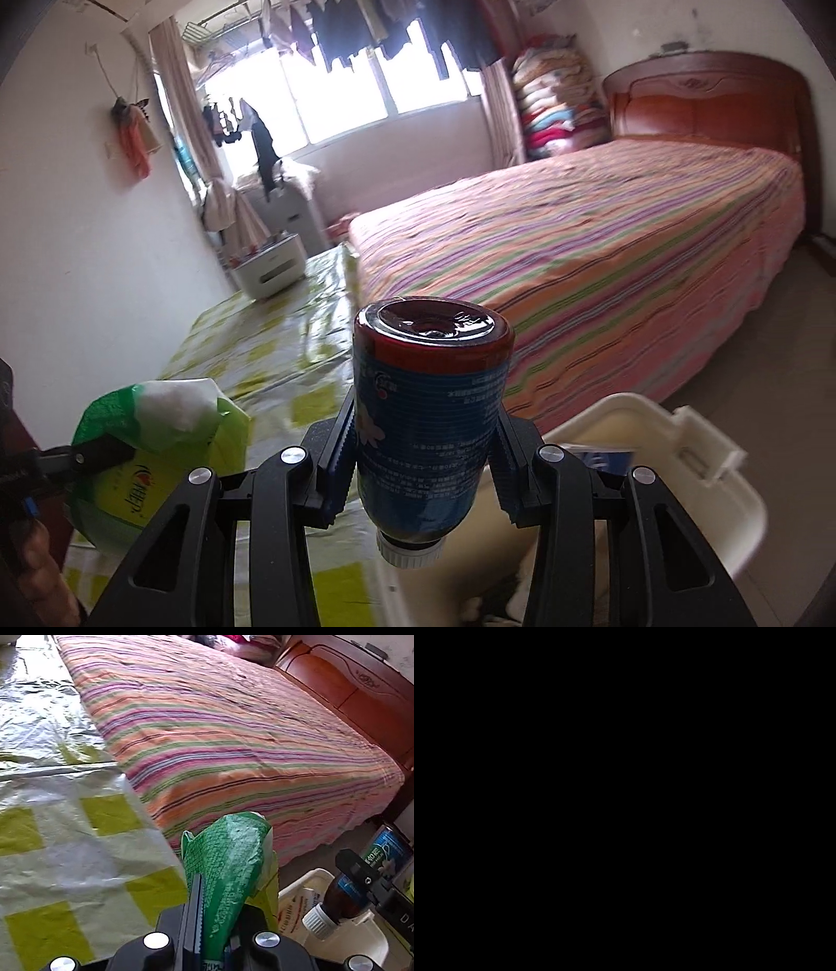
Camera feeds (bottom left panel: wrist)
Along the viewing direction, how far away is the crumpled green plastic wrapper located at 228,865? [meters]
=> 0.100 m
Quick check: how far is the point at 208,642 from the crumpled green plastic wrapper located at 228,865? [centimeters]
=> 296.8 cm
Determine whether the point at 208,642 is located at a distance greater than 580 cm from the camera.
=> No
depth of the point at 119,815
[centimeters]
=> 32.4 cm
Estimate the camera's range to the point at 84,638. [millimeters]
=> 802 mm
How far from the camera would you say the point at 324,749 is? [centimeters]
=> 102.6 cm
